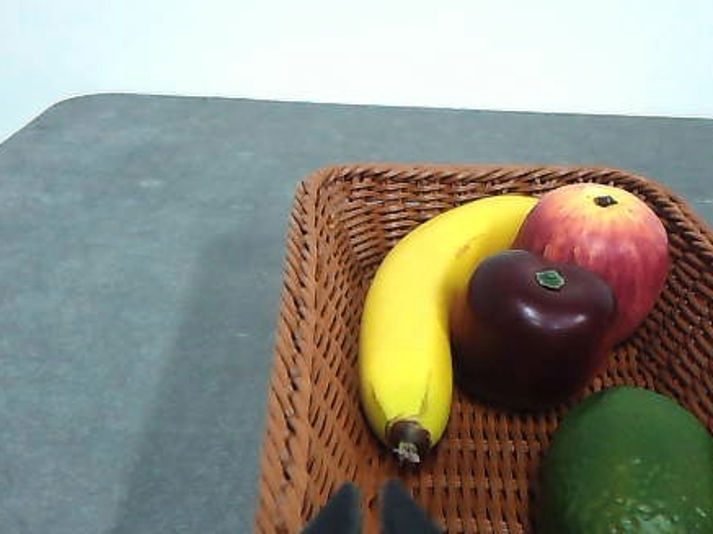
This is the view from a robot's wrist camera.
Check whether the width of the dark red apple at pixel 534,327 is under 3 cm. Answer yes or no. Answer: no
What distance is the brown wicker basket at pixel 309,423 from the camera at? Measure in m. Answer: approximately 0.227 m
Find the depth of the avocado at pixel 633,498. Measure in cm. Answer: approximately 20.9 cm
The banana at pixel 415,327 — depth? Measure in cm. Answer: approximately 28.8 cm
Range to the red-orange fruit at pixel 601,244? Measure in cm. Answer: approximately 31.0 cm
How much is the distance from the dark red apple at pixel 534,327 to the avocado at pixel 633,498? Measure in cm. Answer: approximately 8.0 cm
